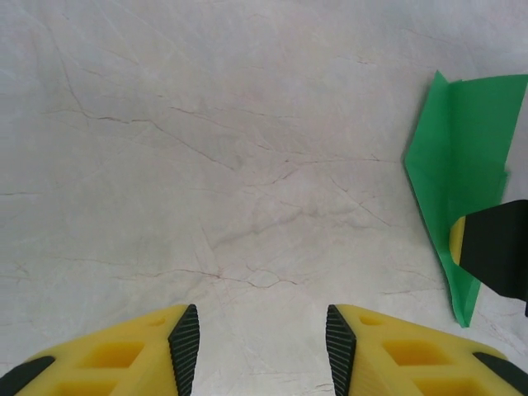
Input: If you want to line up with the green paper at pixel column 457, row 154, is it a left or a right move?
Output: Right.
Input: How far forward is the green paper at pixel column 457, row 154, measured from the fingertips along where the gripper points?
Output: 189 millimetres.
